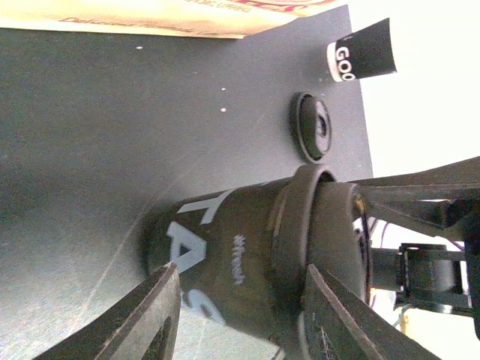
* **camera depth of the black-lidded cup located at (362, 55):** 42.9 cm
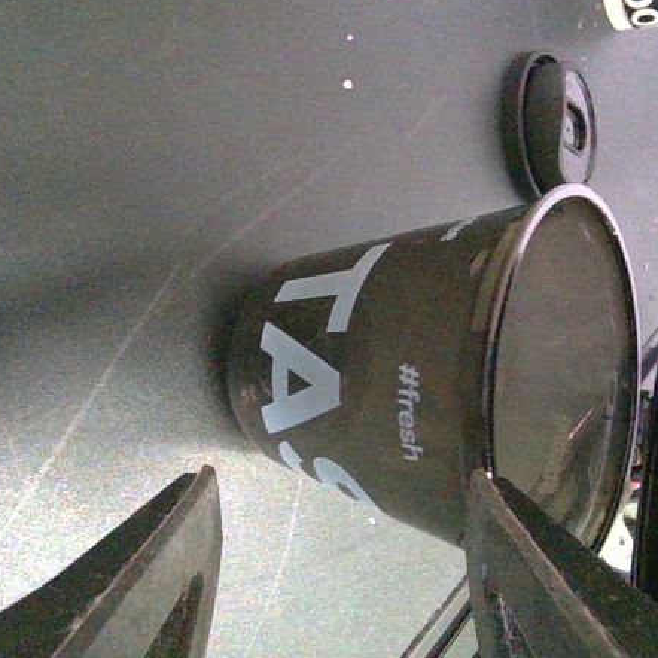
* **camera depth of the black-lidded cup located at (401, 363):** 11.4 cm
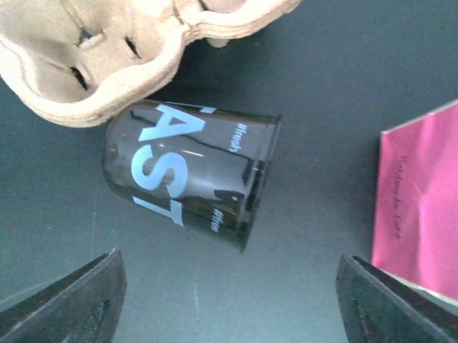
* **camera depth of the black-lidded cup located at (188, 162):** 14.2 cm
